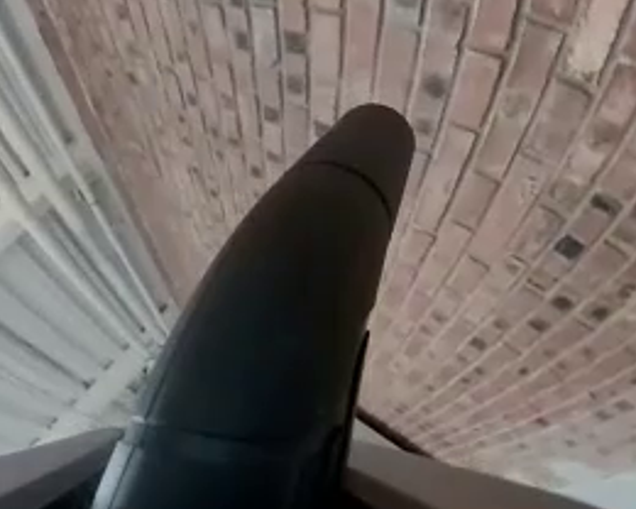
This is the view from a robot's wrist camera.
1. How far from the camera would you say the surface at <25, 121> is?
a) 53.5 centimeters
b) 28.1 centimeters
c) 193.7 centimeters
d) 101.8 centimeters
d) 101.8 centimeters
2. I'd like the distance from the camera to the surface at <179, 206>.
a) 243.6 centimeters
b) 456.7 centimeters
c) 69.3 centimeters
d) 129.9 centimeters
d) 129.9 centimeters
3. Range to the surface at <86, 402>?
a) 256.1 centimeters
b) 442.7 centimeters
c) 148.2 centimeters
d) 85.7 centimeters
a) 256.1 centimeters
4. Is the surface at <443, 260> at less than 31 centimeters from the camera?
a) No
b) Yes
a) No
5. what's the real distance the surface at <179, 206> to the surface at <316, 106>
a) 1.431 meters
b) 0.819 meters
b) 0.819 meters
